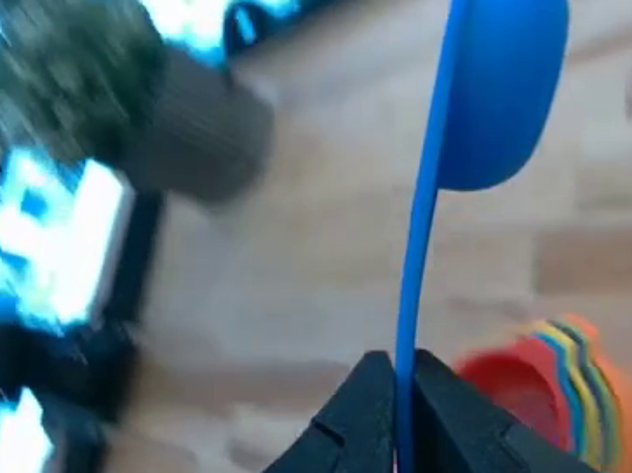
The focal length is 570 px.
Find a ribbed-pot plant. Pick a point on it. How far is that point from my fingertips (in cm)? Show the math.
Where the fingertips would meet: at (401, 374), depth ≈ 10.9 cm
Ribbed-pot plant: at (86, 91), depth ≈ 41.6 cm
Forward = object depth - fingertip depth = 41.6 - 10.9 = 30.7 cm
Right of the fingertips ≈ -20.4 cm
Down from the fingertips ≈ -15.8 cm
Distance = √(forward² + right² + down²) = √(30.7² + (-20.4)² + (-15.8)²) = 40.1 cm
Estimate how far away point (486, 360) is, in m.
0.23
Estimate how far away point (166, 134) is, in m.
0.47
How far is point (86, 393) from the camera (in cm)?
58.7
